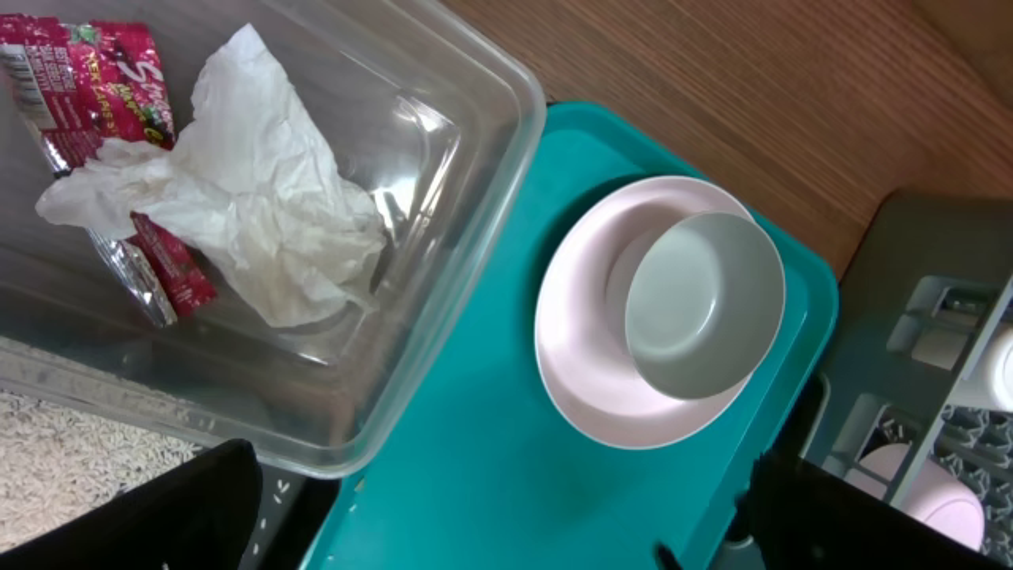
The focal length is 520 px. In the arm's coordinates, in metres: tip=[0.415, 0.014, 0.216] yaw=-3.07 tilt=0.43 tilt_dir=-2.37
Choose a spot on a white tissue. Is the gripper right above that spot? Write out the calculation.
White tissue: pixel (247, 192)
Going straight down, the gripper lands at: (381, 278)
Error right in the picture ≈ -0.064 m
Error up in the picture ≈ 0.050 m
Picture right, in the arm's axes = (cos(yaw), sin(yaw)) = (cos(-3.07), sin(-3.07)) = (-0.997, -0.072)
Picture up, in the arm's axes = (-sin(yaw), cos(yaw)) = (0.072, -0.997)
Move = error right × picture right + error up × picture up = -0.064 × (-0.997, -0.072) + 0.050 × (0.072, -0.997) = (0.067, -0.045) m
New position = tip + move = (0.415, 0.014) + (0.067, -0.045) = (0.482, -0.031) m
Distance to move = √(0.067² + (-0.045)²) = 0.081 m
Lined up (within 0.02 m)? 0.081 ≥ 0.02, so no
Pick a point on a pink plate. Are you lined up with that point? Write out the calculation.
Pink plate: pixel (618, 410)
Going straight down, the gripper lands at: (381, 278)
Error right in the picture ≈ 0.158 m
Error up in the picture ≈ -0.100 m
Picture right, in the arm's axes = (cos(yaw), sin(yaw)) = (cos(-3.07), sin(-3.07)) = (-0.997, -0.072)
Picture up, in the arm's axes = (-sin(yaw), cos(yaw)) = (0.072, -0.997)
Move = error right × picture right + error up × picture up = 0.158 × (-0.997, -0.072) + (-0.100) × (0.072, -0.997) = (-0.165, 0.088) m
New position = tip + move = (0.415, 0.014) + (-0.165, 0.088) = (0.250, 0.102) m
Distance to move = √((-0.165)² + 0.088²) = 0.187 m
Lined up (within 0.02 m)? 0.187 ≥ 0.02, so no
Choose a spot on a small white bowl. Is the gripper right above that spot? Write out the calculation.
Small white bowl: pixel (705, 303)
Going straight down, the gripper lands at: (381, 278)
Error right in the picture ≈ 0.226 m
Error up in the picture ≈ -0.026 m
Picture right, in the arm's axes = (cos(yaw), sin(yaw)) = (cos(-3.07), sin(-3.07)) = (-0.997, -0.072)
Picture up, in the arm's axes = (-sin(yaw), cos(yaw)) = (0.072, -0.997)
Move = error right × picture right + error up × picture up = 0.226 × (-0.997, -0.072) + (-0.026) × (0.072, -0.997) = (-0.227, 0.010) m
New position = tip + move = (0.415, 0.014) + (-0.227, 0.010) = (0.188, 0.024) m
Distance to move = √((-0.227)² + 0.010²) = 0.227 m
Lined up (within 0.02 m)? 0.227 ≥ 0.02, so no
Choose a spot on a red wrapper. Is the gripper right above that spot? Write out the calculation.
Red wrapper: pixel (83, 70)
Going straight down, the gripper lands at: (381, 278)
Error right in the picture ≈ -0.125 m
Error up in the picture ≈ 0.101 m
Picture right, in the arm's axes = (cos(yaw), sin(yaw)) = (cos(-3.07), sin(-3.07)) = (-0.997, -0.072)
Picture up, in the arm's axes = (-sin(yaw), cos(yaw)) = (0.072, -0.997)
Move = error right × picture right + error up × picture up = -0.125 × (-0.997, -0.072) + 0.101 × (0.072, -0.997) = (0.132, -0.092) m
New position = tip + move = (0.415, 0.014) + (0.132, -0.092) = (0.547, -0.078) m
Distance to move = √(0.132² + (-0.092)²) = 0.161 m
Lined up (within 0.02 m)? 0.161 ≥ 0.02, so no
